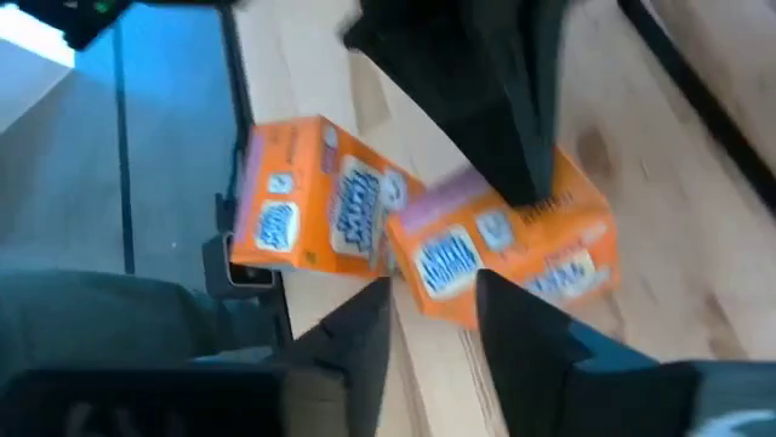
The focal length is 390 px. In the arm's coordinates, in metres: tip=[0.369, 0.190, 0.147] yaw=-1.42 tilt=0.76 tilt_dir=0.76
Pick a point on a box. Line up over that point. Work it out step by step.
Box: pixel (509, 261)
Spot straight below the gripper: (457, 288)
Gap right in the picture ≈ 0.016 m
Gap up in the picture ≈ 0.008 m
Picture right, in the arm's axes = (cos(yaw), sin(yaw)) = (cos(-1.42), sin(-1.42)) = (0.150, -0.989)
Picture up, in the arm's axes = (-sin(yaw), cos(yaw)) = (0.989, 0.150)
Move = gap right * picture right + gap up * picture up = 0.016 * (0.150, -0.989) + 0.008 * (0.989, 0.150) = (0.010, -0.015) m
Target = tip + move = (0.369, 0.190) + (0.010, -0.015) = (0.379, 0.175) m
Distance to move = sqrt(0.010^2 + (-0.015)^2) = 0.018 m
Lined up before moving (within 0.02 m)? 0.018 < 0.02, so yes
